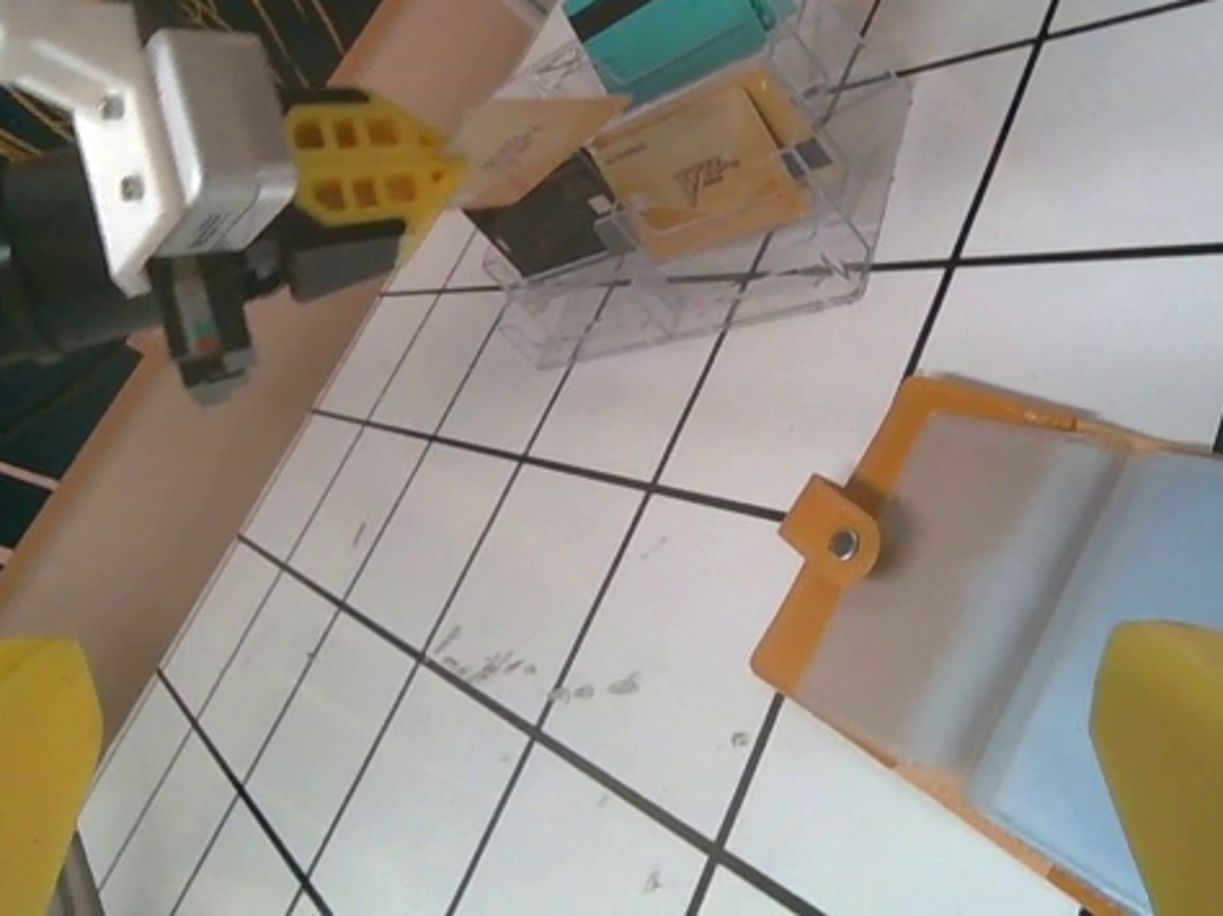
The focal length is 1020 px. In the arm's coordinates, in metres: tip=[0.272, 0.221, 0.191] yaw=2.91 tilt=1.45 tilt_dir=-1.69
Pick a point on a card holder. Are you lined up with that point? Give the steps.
Card holder: at (1035, 543)
Going straight down, the gripper lands: below the picture
Error right in the picture: about -0.001 m
Error up in the picture: about 0.116 m
Picture right, in the arm's axes = (cos(yaw), sin(yaw)) = (cos(2.91), sin(2.91)) = (-0.973, 0.230)
Picture up, in the arm's axes = (-sin(yaw), cos(yaw)) = (-0.230, -0.973)
Move = error right * picture right + error up * picture up = -0.001 * (-0.973, 0.230) + 0.116 * (-0.230, -0.973) = (-0.026, -0.113) m
New position = tip + move = (0.272, 0.221) + (-0.026, -0.113) = (0.246, 0.108) m
Length of the move = sqrt((-0.026)^2 + (-0.113)^2) = 0.116 m
Lined up (within 0.02 m)? 0.116 >= 0.02, so no
